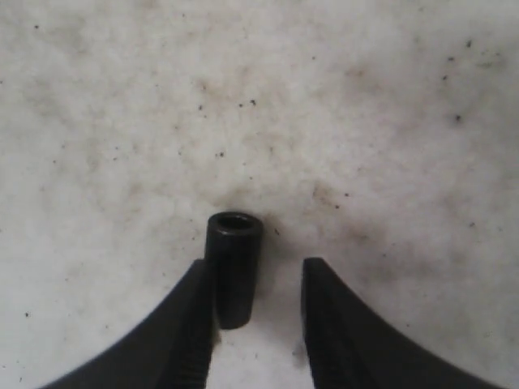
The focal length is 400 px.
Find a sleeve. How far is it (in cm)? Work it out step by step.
Location: (233, 268)
Opposite edges: (223, 329), (237, 212)
Apparent size = √((237 − 223)² + (329 − 212)²) = 118 px
Actual size ≈ 3.7 cm
Depth = focal length × actual size / apparent size = 400 × 3.7 / 118 = 12.5 cm
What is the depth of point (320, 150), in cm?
12.3
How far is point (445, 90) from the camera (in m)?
0.111
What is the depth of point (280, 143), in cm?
12.5
